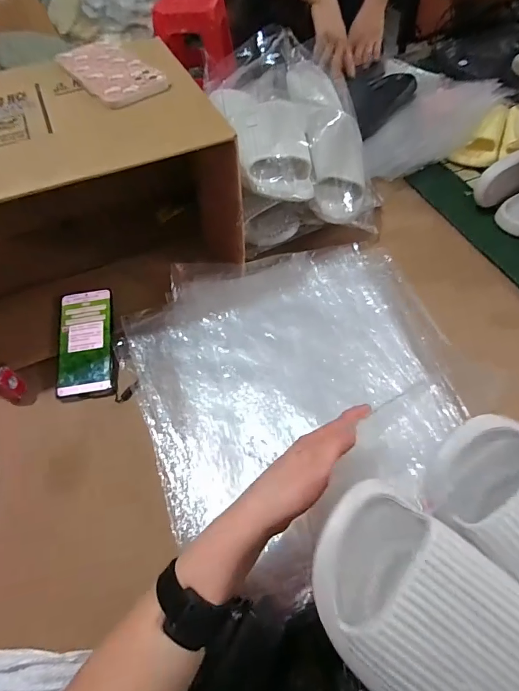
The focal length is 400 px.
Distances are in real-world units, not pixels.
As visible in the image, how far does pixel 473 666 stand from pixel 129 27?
9.127 feet

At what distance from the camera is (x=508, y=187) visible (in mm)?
640

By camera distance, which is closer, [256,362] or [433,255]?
[256,362]

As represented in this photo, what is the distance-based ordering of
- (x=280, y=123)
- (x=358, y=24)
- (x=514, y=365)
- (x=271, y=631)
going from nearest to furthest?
(x=271, y=631) < (x=280, y=123) < (x=514, y=365) < (x=358, y=24)

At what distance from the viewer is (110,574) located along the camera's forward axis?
1.425 feet

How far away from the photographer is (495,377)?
0.647 meters

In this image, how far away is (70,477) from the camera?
0.476 meters

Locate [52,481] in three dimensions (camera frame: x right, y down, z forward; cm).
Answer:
(-24.4, 16.0, 46.9)

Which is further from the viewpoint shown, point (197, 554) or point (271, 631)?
point (271, 631)

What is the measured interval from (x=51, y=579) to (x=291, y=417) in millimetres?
310

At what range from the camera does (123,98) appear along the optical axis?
46.8 cm

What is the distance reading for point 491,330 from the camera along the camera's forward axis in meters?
0.642

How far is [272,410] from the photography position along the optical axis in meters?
0.502

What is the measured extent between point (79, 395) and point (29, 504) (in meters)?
0.139

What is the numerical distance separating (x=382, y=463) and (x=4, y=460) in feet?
1.482

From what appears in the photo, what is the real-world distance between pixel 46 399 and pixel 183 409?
0.631ft

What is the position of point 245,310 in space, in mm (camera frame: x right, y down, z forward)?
(-21, -52, 589)

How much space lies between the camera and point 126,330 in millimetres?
556

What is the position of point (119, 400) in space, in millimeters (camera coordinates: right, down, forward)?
(-186, 73, 531)

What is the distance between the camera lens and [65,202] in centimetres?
67.7

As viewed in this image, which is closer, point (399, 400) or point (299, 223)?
point (399, 400)

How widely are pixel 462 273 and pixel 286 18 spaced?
776mm

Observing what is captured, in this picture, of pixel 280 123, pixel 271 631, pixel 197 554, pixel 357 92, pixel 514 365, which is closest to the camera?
pixel 197 554
